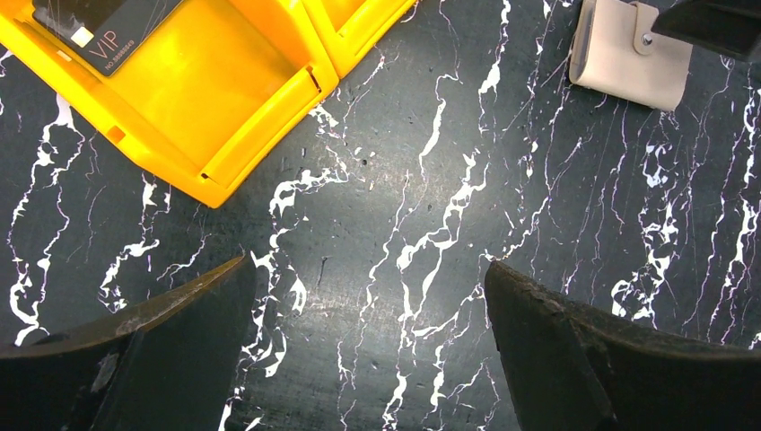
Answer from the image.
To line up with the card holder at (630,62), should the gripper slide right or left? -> Right.
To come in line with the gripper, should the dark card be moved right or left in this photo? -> Right.
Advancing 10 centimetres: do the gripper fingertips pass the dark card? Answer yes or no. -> No.
